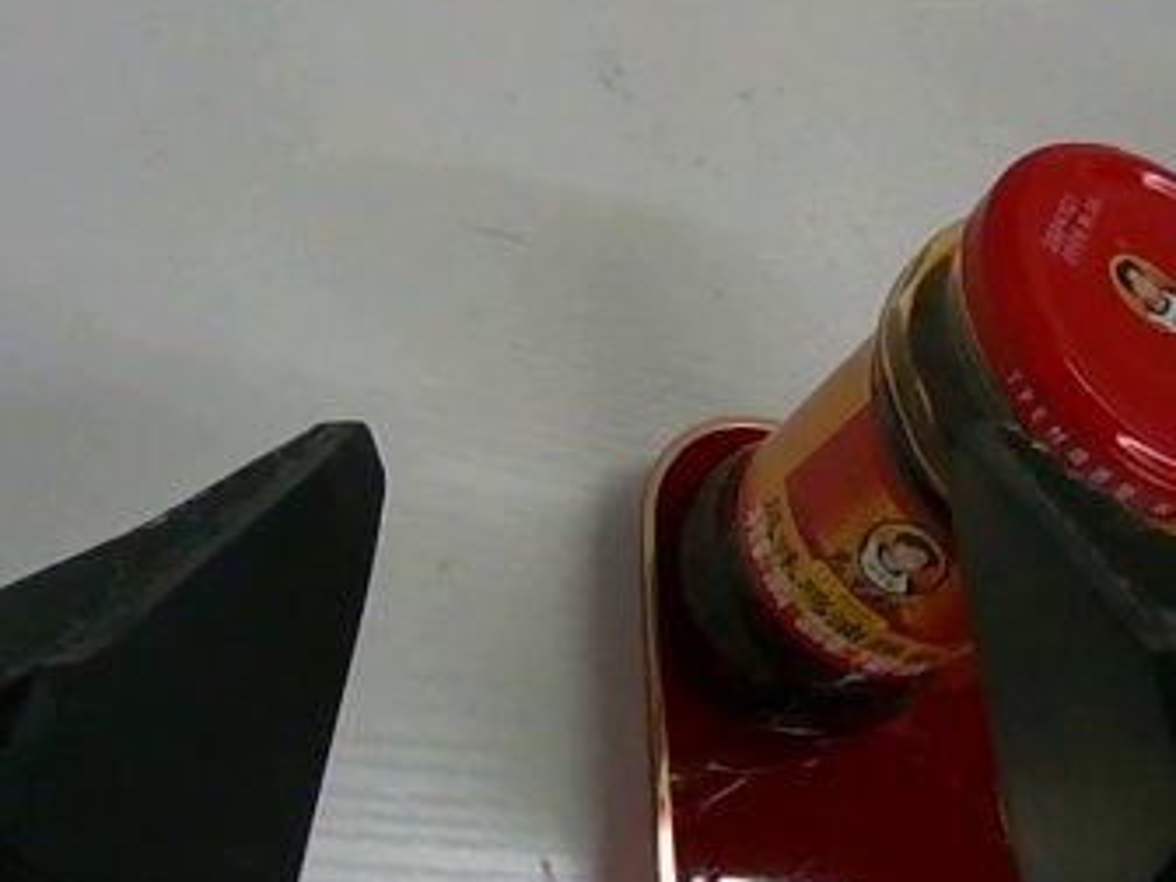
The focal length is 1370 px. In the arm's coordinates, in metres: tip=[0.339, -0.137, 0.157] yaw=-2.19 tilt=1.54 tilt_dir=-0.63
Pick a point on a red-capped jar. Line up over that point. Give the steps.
Red-capped jar: pixel (1097, 309)
Spot straight below the gripper: (337, 815)
Offset right in the image ≈ 0.071 m
Offset up in the image ≈ 0.045 m
Image right, in the arm's axes = (cos(yaw), sin(yaw)) = (cos(-2.19), sin(-2.19)) = (-0.580, -0.814)
Image up, in the arm's axes = (-sin(yaw), cos(yaw)) = (0.814, -0.580)
Move = offset right × image right + offset up × image up = 0.071 × (-0.580, -0.814) + 0.045 × (0.814, -0.580) = (-0.005, -0.084) m
Target = tip + move = (0.339, -0.137) + (-0.005, -0.084) = (0.334, -0.221) m
Distance to move = √((-0.005)² + (-0.084)²) = 0.084 m
Already lined up (within 0.02 m)? 0.084 ≥ 0.02, so no
